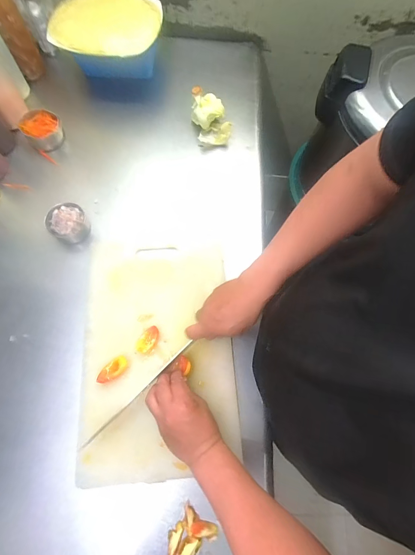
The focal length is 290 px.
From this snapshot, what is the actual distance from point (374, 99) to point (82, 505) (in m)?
0.915

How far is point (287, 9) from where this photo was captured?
0.640 m

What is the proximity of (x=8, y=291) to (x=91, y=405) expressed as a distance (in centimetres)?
26.3

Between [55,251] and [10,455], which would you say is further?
[55,251]

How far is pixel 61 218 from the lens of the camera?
0.550 meters

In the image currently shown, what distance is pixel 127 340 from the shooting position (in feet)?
1.686

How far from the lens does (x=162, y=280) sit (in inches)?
21.78

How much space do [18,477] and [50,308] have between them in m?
0.259

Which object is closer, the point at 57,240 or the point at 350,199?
the point at 350,199

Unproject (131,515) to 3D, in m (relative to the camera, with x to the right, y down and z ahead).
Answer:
(-0.111, 0.349, 0.433)

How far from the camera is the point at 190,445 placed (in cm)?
39.6

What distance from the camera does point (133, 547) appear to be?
0.419 metres

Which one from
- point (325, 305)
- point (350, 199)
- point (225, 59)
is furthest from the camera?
point (225, 59)

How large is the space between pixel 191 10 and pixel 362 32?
16.26 inches

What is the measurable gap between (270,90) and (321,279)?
77.8cm

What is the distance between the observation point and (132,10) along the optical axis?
624 mm

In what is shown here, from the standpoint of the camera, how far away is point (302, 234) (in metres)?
0.388

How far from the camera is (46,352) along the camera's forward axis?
508 millimetres

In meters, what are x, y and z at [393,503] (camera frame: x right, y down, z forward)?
(0.127, 0.153, 0.197)

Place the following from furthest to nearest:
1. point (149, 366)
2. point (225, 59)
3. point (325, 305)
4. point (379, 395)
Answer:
point (225, 59)
point (149, 366)
point (325, 305)
point (379, 395)

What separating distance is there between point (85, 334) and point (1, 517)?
0.276 m

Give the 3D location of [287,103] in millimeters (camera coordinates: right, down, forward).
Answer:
(254, -551, 932)
